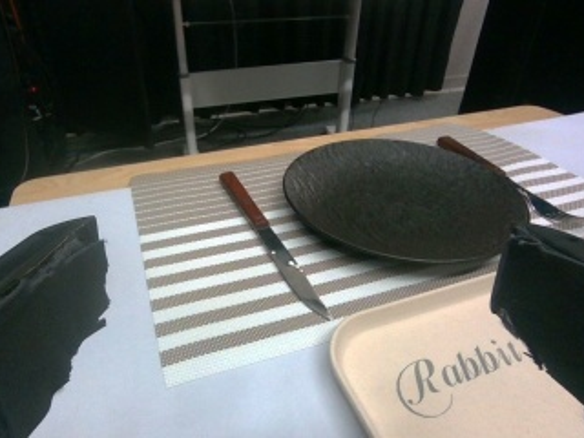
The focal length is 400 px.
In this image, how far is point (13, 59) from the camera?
1134mm

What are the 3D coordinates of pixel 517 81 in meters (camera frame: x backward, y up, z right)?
(-1.417, 0.473, 0.769)

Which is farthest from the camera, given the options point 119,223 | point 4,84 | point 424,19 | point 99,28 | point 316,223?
point 424,19

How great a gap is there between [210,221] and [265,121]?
6.356 feet

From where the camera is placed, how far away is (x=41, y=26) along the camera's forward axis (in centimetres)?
152.9

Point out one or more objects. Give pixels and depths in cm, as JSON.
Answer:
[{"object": "knife", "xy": [272, 247], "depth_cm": 31.8}]

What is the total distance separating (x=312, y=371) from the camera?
0.758 ft

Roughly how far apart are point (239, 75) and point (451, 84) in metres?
1.726

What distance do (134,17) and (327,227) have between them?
1.401 m

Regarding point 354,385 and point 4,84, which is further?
point 4,84

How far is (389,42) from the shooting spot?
234.4cm

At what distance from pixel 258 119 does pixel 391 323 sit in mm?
2090

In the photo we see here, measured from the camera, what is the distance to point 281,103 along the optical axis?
230.7cm

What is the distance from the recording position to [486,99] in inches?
60.20

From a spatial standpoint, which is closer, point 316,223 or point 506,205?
point 316,223

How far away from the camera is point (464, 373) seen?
23.2 cm

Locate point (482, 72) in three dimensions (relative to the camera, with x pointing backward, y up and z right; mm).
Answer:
(-1508, 540, 696)

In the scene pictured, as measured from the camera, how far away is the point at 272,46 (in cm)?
202.8
